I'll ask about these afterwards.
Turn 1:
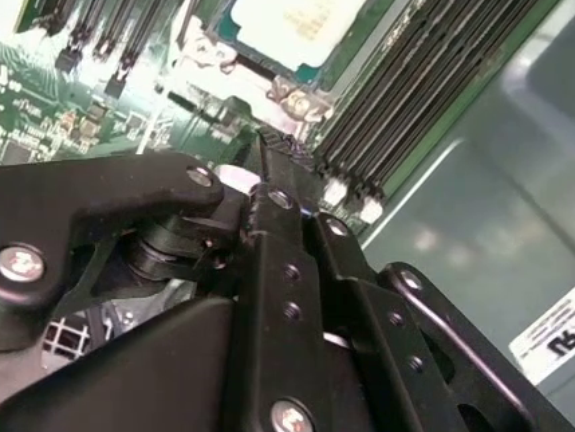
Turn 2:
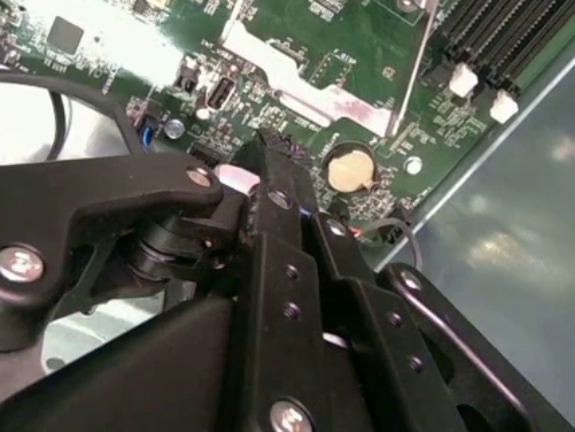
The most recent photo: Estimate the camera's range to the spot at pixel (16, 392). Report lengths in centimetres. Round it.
6 centimeters
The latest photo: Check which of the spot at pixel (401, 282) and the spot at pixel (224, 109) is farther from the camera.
the spot at pixel (224, 109)
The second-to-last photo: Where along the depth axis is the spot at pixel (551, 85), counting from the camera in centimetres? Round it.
21 centimeters
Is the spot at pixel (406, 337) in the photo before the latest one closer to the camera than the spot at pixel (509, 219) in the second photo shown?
yes
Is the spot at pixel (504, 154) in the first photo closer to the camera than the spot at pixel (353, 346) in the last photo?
no
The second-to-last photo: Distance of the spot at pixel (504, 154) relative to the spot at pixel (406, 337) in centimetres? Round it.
14 centimeters
